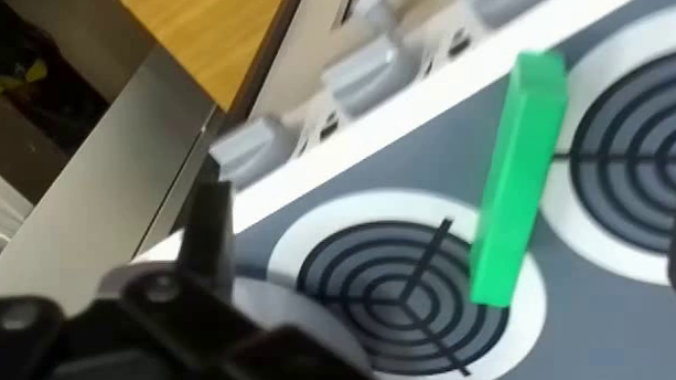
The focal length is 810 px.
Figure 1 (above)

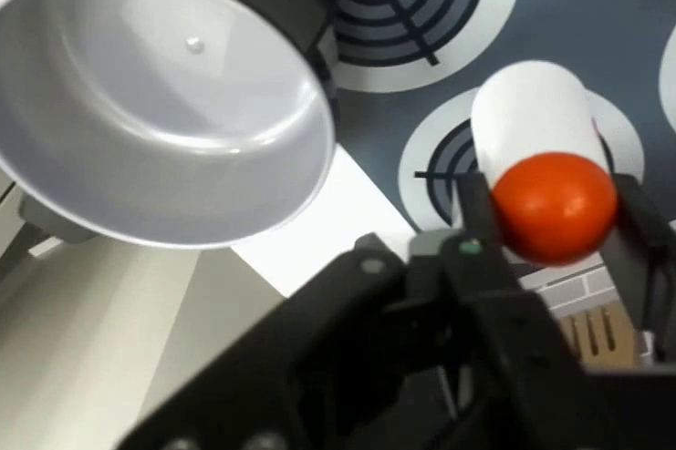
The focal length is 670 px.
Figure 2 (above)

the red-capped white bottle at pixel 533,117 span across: 0.030 m
